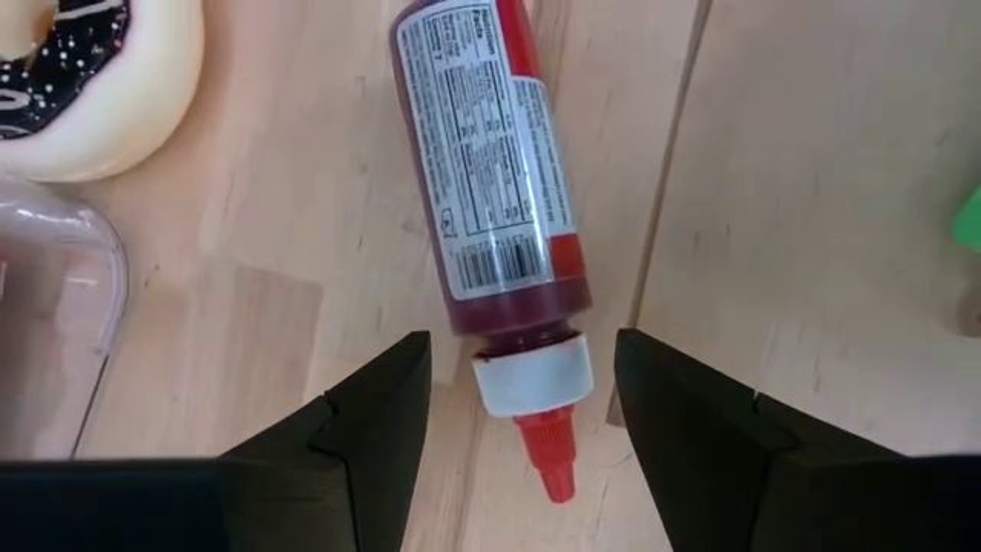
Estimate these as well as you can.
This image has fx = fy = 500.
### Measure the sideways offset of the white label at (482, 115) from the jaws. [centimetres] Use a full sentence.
Seen from the wrist camera, the white label at (482, 115) is offset from the fingertips by 1.2 centimetres to the left.

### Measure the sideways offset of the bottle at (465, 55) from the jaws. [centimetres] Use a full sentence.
Seen from the wrist camera, the bottle at (465, 55) is offset from the fingertips by 1.6 centimetres to the left.

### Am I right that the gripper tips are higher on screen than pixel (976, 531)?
Yes.

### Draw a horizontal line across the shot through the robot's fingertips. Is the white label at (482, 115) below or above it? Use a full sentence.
In the shot, the white label at (482, 115) is above the robot's fingertips.

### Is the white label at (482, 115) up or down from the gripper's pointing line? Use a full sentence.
In the gripper frame, pointing straight at the white label at (482, 115) requires the gripper to move up.

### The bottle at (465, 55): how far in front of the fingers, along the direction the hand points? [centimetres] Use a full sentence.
To be level with the bottle at (465, 55), the gripper must still advance 2.4 centimetres.

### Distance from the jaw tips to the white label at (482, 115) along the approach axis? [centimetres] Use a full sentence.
Measured along the approach axis, the fingertips are short of the white label at (482, 115) by 1.9 centimetres.

